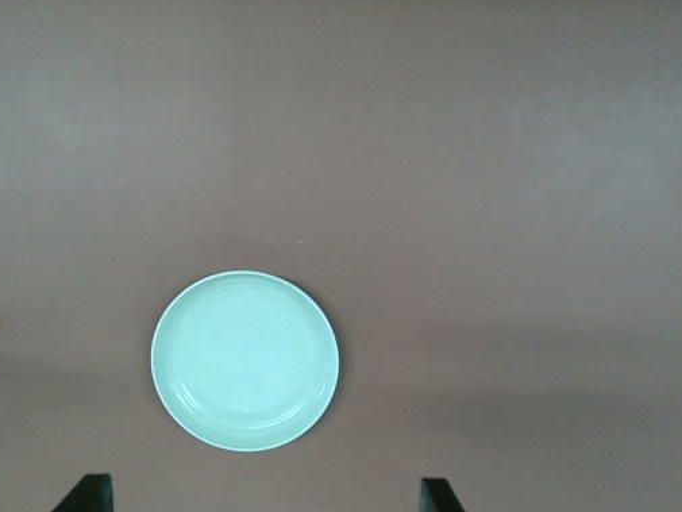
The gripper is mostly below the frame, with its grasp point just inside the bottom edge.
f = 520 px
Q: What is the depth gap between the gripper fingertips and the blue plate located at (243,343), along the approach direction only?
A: 0.404 m
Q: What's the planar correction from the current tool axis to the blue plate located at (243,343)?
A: 0.053 m to the left and 0.035 m down
